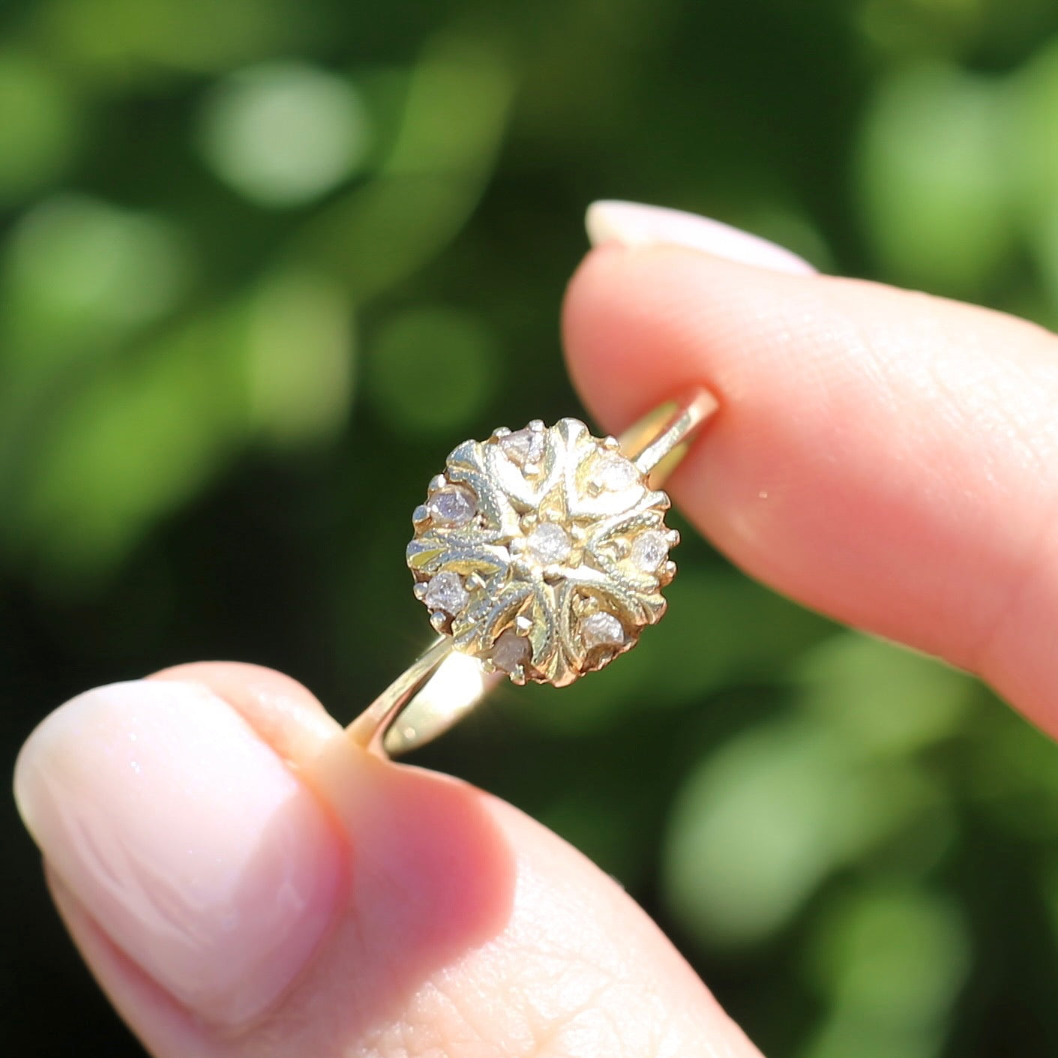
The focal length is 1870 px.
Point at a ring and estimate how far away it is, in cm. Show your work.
Position in the image: (533, 564)
Opposite edges: (368, 748), (695, 389)
Apparent size = sqrt((695 - 368)^2 + (748 - 389)^2) = 486 px
Physical size ≈ 1.9 cm
Distance = focal length * physical size / apparent size = 1870 * 1.9 / 486 = 7.3 cm
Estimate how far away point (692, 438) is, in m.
0.087
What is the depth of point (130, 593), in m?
0.103
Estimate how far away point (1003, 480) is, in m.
0.082
